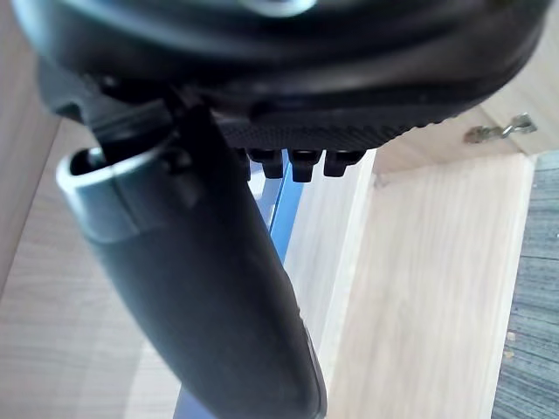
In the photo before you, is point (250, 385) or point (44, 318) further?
point (44, 318)

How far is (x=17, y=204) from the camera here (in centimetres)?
36.7

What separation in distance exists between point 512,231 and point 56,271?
809 mm

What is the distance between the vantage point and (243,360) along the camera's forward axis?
0.060m

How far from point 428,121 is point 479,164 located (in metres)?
0.663

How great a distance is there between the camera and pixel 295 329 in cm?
6.5

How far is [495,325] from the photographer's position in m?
0.494

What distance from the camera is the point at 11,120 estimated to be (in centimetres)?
32.1

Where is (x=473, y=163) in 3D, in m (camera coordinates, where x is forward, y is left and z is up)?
(0.592, -0.425, 0.107)

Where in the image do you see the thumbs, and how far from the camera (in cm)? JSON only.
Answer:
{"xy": [202, 288], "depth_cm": 5.2}

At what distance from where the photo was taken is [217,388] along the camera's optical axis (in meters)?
0.062

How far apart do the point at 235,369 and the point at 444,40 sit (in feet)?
0.253

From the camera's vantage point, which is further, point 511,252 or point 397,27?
point 511,252

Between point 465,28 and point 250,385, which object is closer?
point 465,28

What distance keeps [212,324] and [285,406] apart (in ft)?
0.109

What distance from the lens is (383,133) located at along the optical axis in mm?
68

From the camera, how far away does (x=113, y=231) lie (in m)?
0.046

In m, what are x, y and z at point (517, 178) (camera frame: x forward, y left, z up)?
(0.521, -0.464, 0.065)
